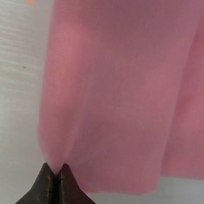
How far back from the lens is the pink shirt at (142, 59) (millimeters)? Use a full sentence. The pink shirt at (142, 59) is at a depth of 176 mm.
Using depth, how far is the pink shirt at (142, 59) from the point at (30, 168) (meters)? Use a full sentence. Measured point to point, the pink shirt at (142, 59) and the point at (30, 168) are 0.088 m apart.
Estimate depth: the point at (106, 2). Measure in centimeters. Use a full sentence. From where the picture was taken, the point at (106, 2) is about 16.9 cm away.
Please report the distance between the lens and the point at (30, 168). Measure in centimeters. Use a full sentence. Measured from the camera, the point at (30, 168) is 17.9 cm away.
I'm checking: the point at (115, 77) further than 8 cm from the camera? yes
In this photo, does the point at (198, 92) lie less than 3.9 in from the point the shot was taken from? no
